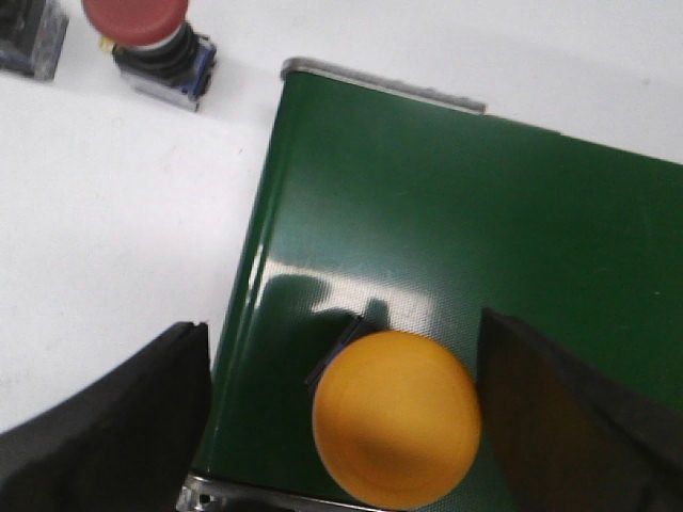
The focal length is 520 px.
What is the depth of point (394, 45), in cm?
27.7
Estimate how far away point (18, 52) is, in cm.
23.1
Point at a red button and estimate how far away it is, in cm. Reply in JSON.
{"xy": [131, 21], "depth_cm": 18.8}
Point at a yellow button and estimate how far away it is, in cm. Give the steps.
Pixel: (397, 420)
Opposite edges: (313, 419), (480, 419)
Apparent size = 480 - 313 = 167 px
Actual size ≈ 3.6 cm
Distance from the camera = focal length · actual size / apparent size = 520 · 3.6 / 167 = 11.2 cm
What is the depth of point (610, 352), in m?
0.199
